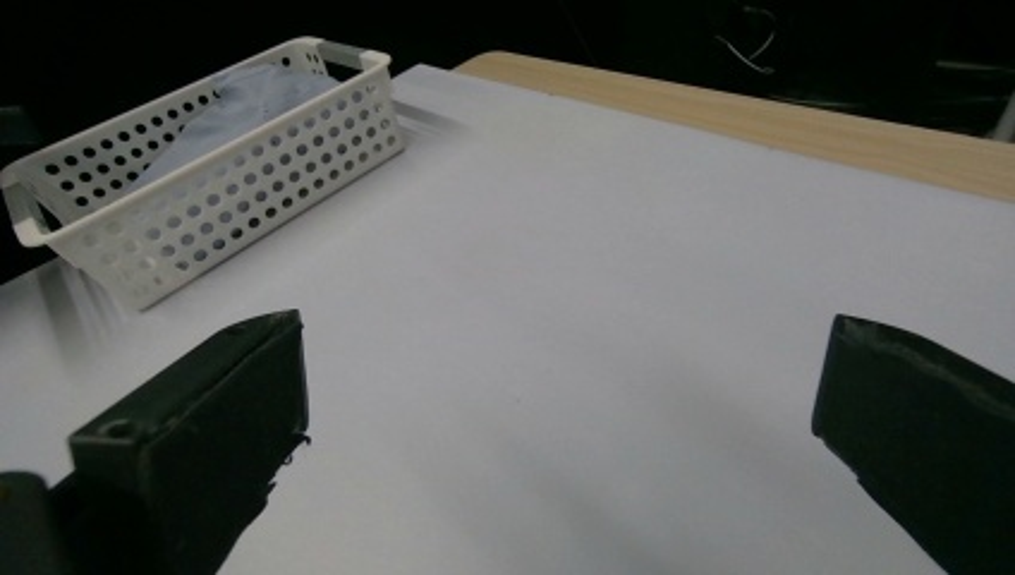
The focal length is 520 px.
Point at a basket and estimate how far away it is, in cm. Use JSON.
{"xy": [228, 190], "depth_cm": 35.6}
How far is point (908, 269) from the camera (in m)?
0.252
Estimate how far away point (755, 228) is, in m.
0.295
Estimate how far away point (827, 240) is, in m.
0.276
